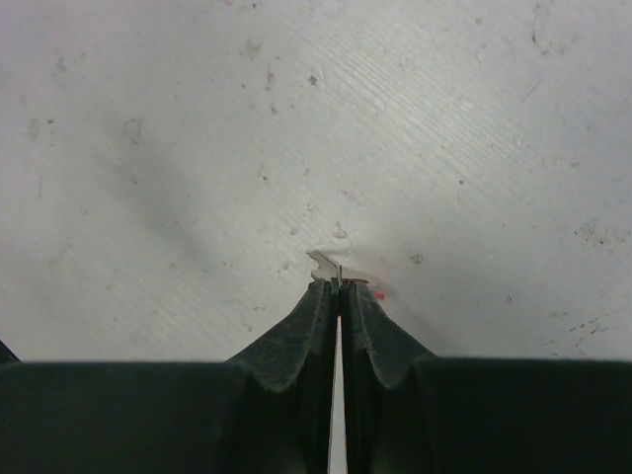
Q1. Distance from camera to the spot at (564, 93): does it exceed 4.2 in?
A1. yes

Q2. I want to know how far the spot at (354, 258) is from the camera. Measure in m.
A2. 0.200

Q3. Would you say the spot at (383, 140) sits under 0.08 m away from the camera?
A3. no

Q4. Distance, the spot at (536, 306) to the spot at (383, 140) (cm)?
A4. 10.0

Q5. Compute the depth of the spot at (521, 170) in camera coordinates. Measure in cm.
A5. 17.9

